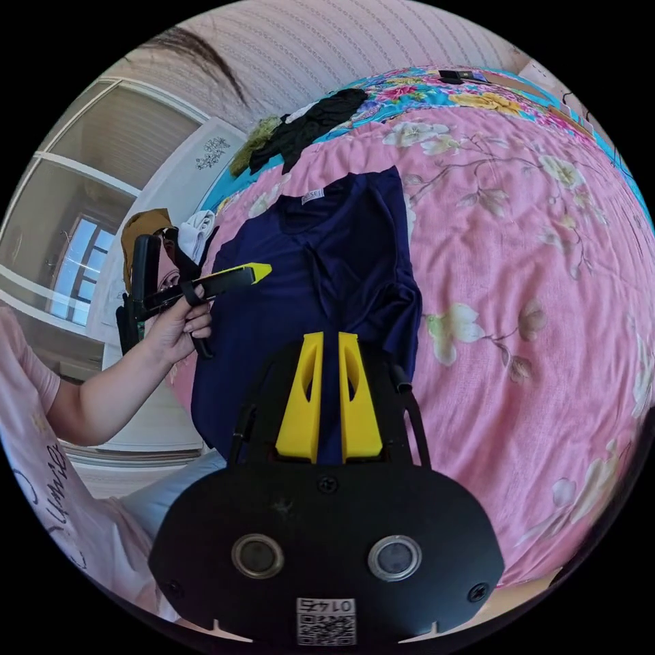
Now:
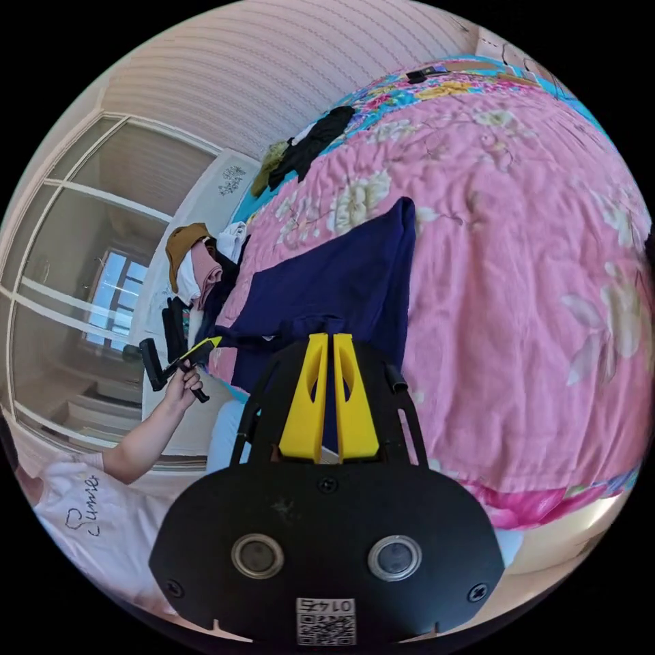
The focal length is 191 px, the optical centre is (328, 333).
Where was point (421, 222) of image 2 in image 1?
[457, 334]
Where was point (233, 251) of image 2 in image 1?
[194, 248]
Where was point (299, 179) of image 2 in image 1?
[284, 170]
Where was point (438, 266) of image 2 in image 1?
[459, 422]
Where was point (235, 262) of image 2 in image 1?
[197, 262]
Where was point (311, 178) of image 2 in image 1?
[299, 173]
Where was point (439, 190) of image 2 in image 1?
[491, 275]
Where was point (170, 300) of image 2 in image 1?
[125, 297]
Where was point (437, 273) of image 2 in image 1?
[454, 431]
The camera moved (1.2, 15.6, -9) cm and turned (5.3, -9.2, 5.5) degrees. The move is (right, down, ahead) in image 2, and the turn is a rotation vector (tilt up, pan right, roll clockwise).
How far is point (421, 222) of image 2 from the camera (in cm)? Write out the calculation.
In image 1: (457, 334)
Lens distortion: too large to triangulate
Estimated depth ≈ 22.0 cm
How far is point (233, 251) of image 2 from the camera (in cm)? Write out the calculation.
In image 1: (194, 248)
Lens distortion: too large to triangulate
Estimated depth ≈ 74.1 cm
